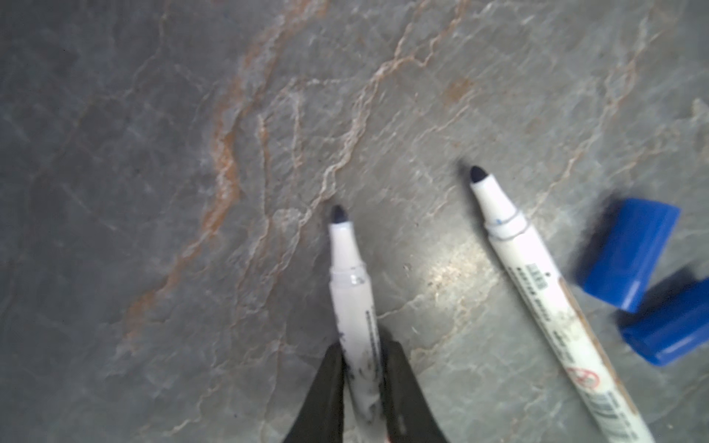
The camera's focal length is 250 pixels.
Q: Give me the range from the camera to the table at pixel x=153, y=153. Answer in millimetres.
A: 85
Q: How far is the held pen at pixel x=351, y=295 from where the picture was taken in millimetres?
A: 81
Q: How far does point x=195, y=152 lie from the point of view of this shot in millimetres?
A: 85
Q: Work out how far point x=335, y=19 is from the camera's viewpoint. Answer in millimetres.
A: 78
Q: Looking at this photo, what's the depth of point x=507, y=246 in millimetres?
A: 81
